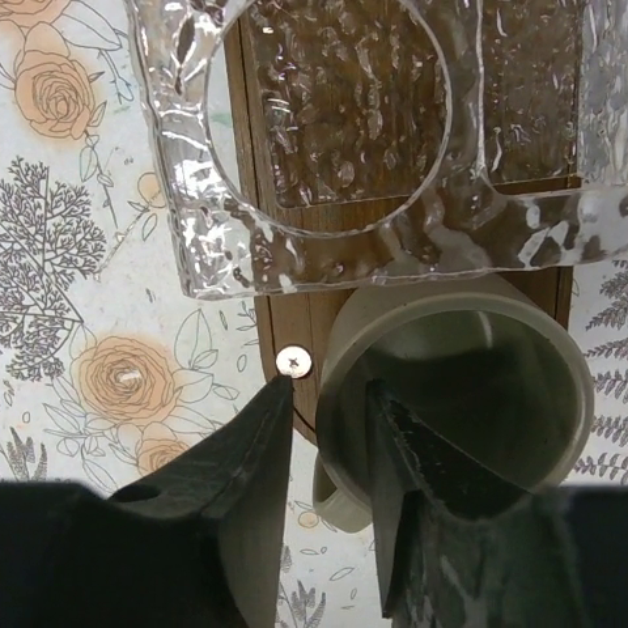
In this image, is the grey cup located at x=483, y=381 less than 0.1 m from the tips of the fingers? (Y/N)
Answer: Y.
